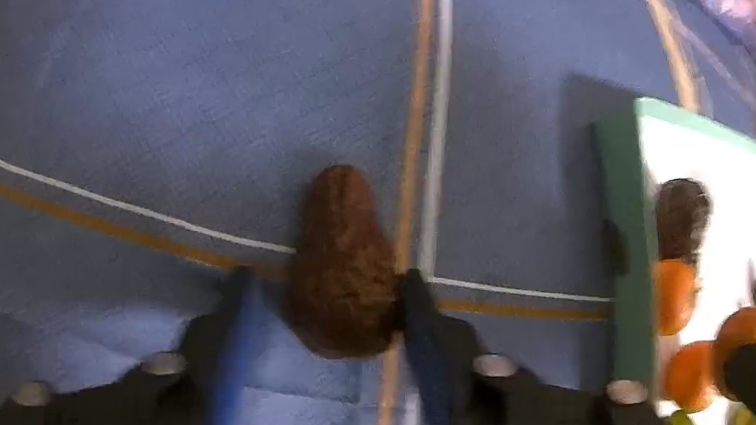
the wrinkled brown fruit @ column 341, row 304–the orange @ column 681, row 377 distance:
192 mm.
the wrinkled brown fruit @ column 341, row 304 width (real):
28 mm.
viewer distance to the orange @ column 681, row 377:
151 mm.
